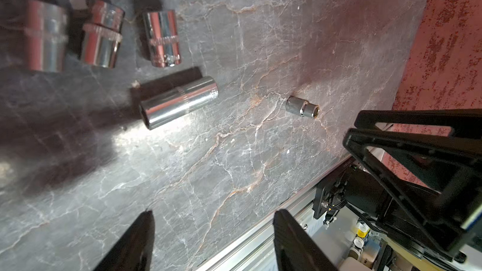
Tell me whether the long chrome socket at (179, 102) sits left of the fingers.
yes
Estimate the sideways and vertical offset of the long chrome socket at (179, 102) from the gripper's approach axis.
Move the gripper 2.0 cm left and 3.8 cm up.
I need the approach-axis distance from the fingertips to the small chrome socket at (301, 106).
That'd be 11.7 cm.
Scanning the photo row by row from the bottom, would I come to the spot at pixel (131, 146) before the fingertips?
No.
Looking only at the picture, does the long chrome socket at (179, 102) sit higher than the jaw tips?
Yes.
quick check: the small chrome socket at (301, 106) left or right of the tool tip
Going by the photo, right.
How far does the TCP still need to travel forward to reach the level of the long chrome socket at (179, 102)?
About 4.2 cm.
